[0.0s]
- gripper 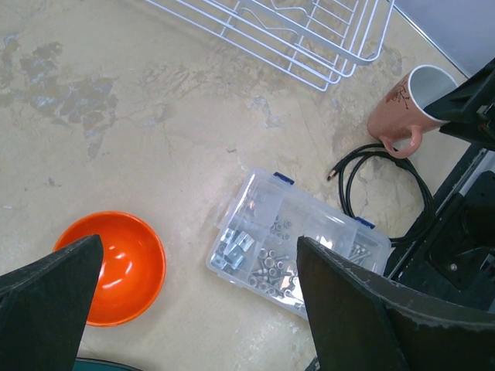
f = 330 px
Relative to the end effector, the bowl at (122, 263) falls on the left.
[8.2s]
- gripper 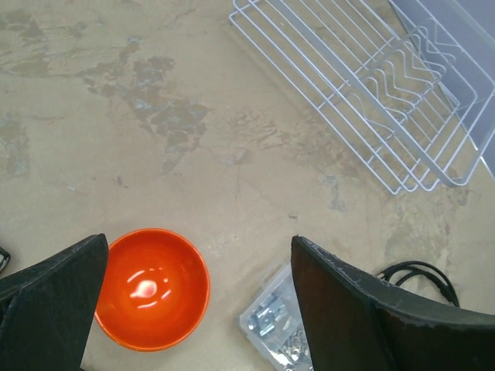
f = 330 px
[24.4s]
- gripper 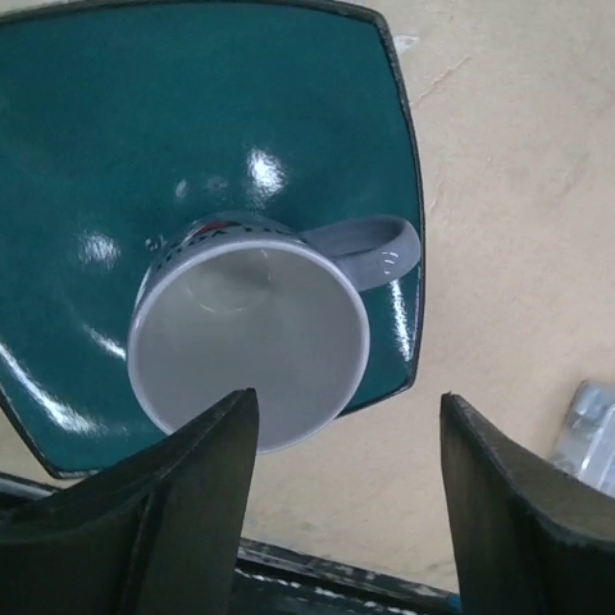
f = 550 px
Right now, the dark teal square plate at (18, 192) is 5.6 inches from the gripper tips.
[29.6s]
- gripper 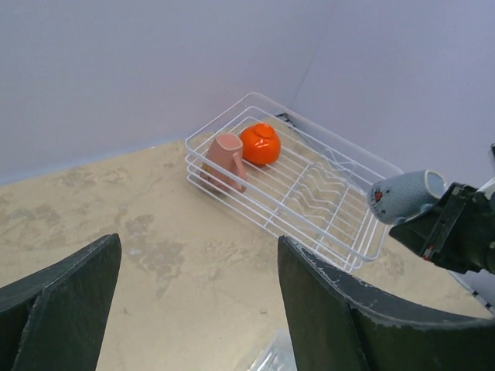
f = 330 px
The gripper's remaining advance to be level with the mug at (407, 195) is 8.7 inches.
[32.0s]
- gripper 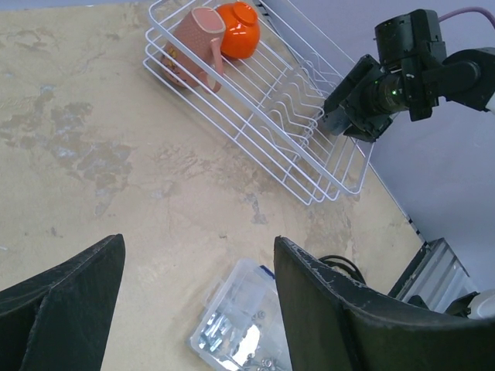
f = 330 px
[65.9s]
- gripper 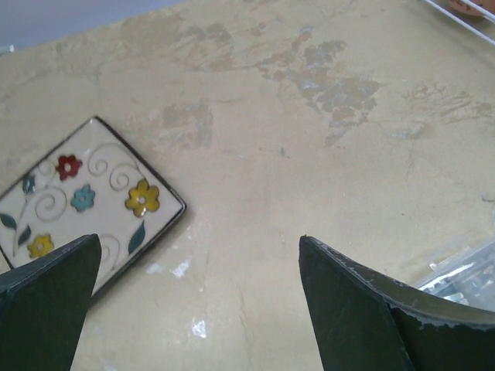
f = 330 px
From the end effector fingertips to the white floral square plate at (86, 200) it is 13.2 inches.
